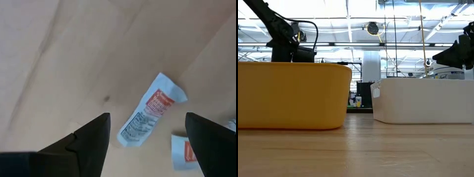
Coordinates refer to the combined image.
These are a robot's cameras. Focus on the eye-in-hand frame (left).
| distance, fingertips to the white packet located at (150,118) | 1.9 centimeters |
